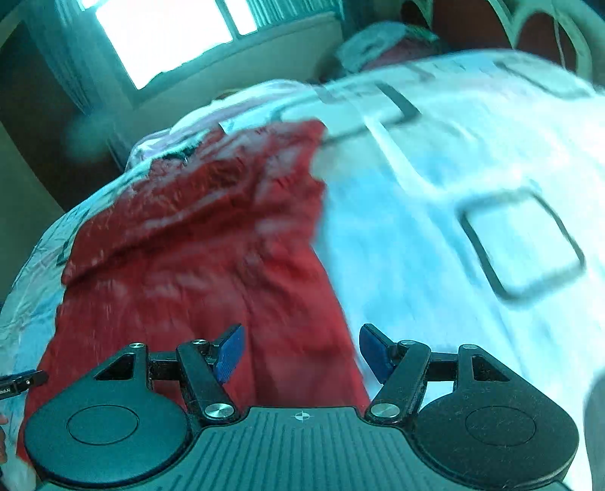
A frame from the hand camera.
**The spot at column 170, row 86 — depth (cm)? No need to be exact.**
153cm

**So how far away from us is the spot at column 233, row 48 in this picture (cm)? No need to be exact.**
144cm

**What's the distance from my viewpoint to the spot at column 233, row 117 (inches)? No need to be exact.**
30in

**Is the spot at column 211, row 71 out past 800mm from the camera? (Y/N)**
Y

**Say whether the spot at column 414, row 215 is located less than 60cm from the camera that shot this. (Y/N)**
Y

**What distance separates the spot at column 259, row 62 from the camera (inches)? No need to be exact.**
60in

